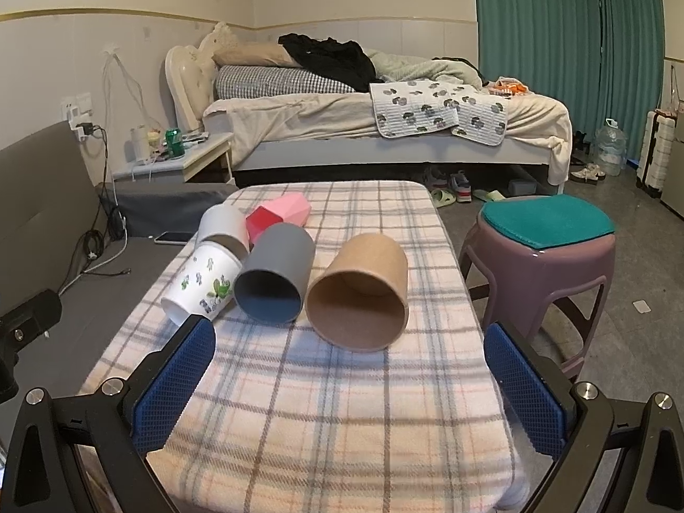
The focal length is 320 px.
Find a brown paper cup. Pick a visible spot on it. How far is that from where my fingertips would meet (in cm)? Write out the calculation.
Where the fingertips would meet: at (353, 314), depth ≈ 12.9 cm
Brown paper cup: at (358, 293), depth ≈ 33.6 cm
Forward = object depth - fingertip depth = 33.6 - 12.9 = 20.7 cm
Right of the fingertips ≈ 0.8 cm
Down from the fingertips ≈ 3.5 cm
Straight-line distance = √(forward² + right² + down²) = √(20.7² + 0.8² + 3.5²) = 21.0 cm
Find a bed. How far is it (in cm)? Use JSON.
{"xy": [316, 120], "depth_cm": 148.5}
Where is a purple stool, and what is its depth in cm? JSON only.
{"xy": [540, 261], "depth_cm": 47.1}
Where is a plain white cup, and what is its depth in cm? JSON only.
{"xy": [223, 227], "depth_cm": 36.0}
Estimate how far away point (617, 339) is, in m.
0.759
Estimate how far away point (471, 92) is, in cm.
145.2
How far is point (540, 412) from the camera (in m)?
0.062
